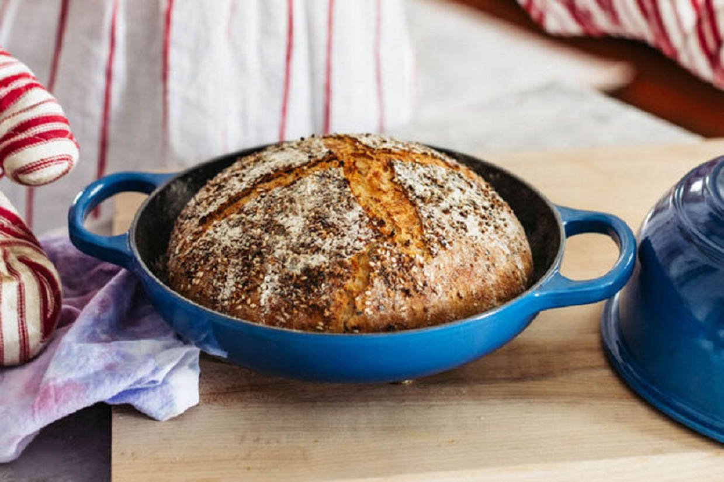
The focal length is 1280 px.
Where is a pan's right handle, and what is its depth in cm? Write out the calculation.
Pixel: (596, 285)
Edge pixels: (558, 307), (617, 217)
Apparent span = √((617 − 558)² + (307 − 217)²) = 108 px
True span ≈ 6.2 cm
Depth = focal length × true span ÷ apparent span = 1280 × 6.2 ÷ 108 = 73.5 cm
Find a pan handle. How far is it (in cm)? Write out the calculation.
Pixel: (97, 197)
Edge pixels: (85, 252), (134, 172)
Apparent span = √((134 − 85)² + (252 − 172)²) = 94 px
True span ≈ 5.9 cm
Depth = focal length × true span ÷ apparent span = 1280 × 5.9 ÷ 94 = 80.3 cm
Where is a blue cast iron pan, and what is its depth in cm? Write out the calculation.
Pixel: (350, 346)
Edge pixels: (76, 246), (611, 294)
Apparent span = √((611 − 76)² + (294 − 246)²) = 537 px
True span ≈ 30.3 cm
Depth = focal length × true span ÷ apparent span = 1280 × 30.3 ÷ 537 = 72.2 cm
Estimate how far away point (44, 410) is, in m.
0.718
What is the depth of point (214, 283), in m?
0.727
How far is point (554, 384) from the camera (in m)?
0.765
